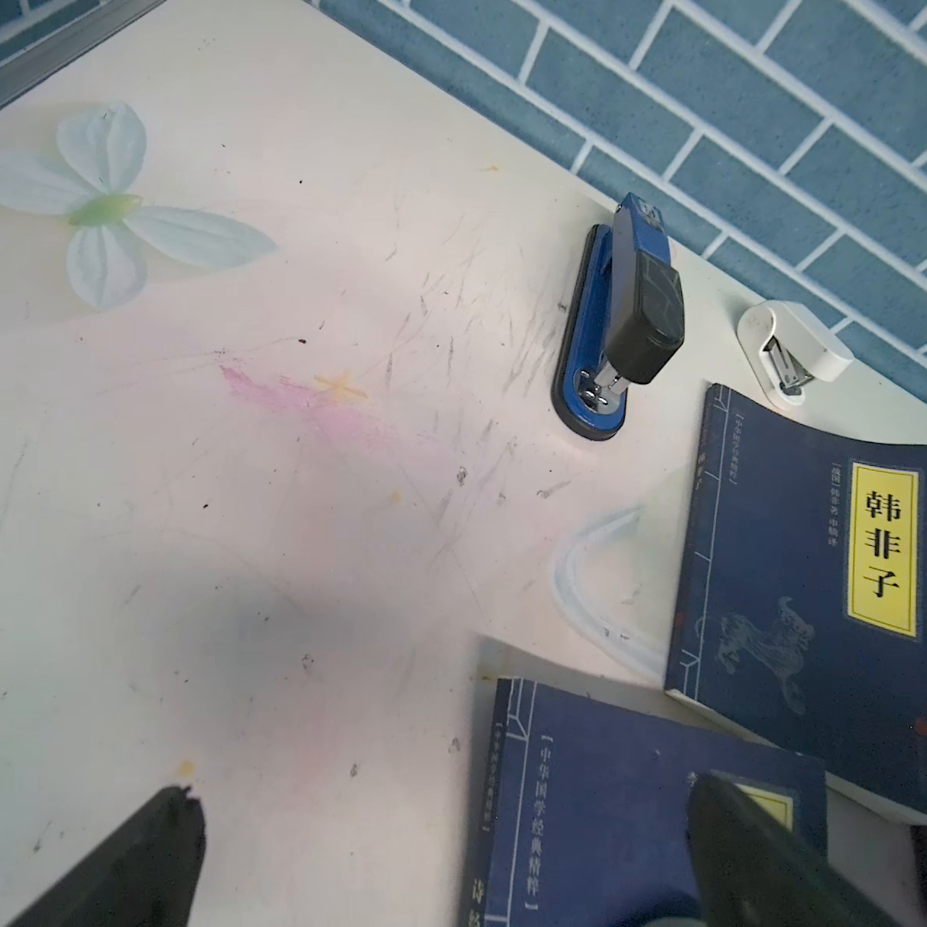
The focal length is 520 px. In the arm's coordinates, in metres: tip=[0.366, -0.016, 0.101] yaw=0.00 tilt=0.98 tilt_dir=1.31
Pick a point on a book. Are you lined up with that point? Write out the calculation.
Book: at (602, 803)
Going straight down, the gripper lands at: (344, 784)
Error right in the image ≈ 0.085 m
Error up in the image ≈ -0.006 m
Image right, in the arm's axes = (cos(yaw), sin(yaw)) = (cos(0.00), sin(0.00)) = (1.000, 0.000)
Image up, in the arm's axes = (-sin(yaw), cos(yaw)) = (0.000, 1.000)
Move = error right × image right + error up × image up = 0.085 × (1.000, 0.000) + (-0.006) × (0.000, 1.000) = (0.085, -0.006) m
Goal = tip + move = (0.366, -0.016) + (0.085, -0.006) = (0.451, -0.022) m
Distance to move = √(0.085² + (-0.006)²) = 0.085 m
Lined up (within 0.02 m)? 0.085 ≥ 0.02, so no
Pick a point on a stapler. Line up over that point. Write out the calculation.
Stapler: at (626, 312)
Going straight down, the gripper lands at: (344, 784)
Error right in the image ≈ 0.103 m
Error up in the image ≈ 0.176 m
Image right, in the arm's axes = (cos(yaw), sin(yaw)) = (cos(0.00), sin(0.00)) = (1.000, 0.000)
Image up, in the arm's axes = (-sin(yaw), cos(yaw)) = (0.000, 1.000)
Move = error right × image right + error up × image up = 0.103 × (1.000, 0.000) + 0.176 × (0.000, 1.000) = (0.103, 0.176) m
Goal = tip + move = (0.366, -0.016) + (0.103, 0.176) = (0.469, 0.160) m
Distance to move = √(0.103² + 0.176²) = 0.204 m
Already lined up (within 0.02 m)? 0.204 ≥ 0.02, so no
